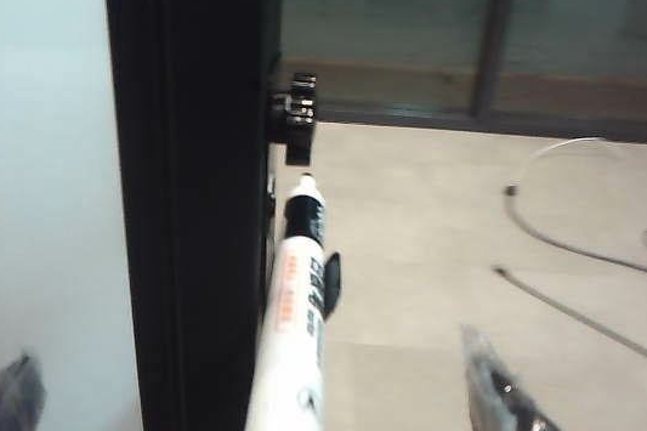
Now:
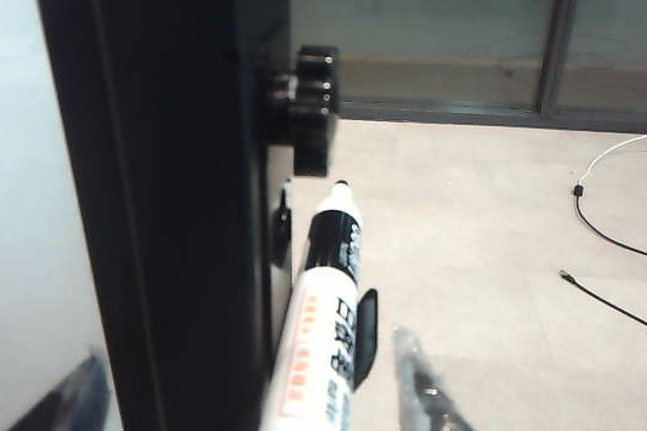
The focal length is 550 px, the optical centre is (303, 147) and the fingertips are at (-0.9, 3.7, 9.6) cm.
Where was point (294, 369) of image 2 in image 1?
[283, 303]
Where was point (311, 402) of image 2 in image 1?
[297, 322]
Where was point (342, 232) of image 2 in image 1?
[311, 212]
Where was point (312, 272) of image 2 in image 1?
[290, 240]
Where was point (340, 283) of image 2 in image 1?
[312, 247]
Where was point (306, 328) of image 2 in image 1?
[290, 276]
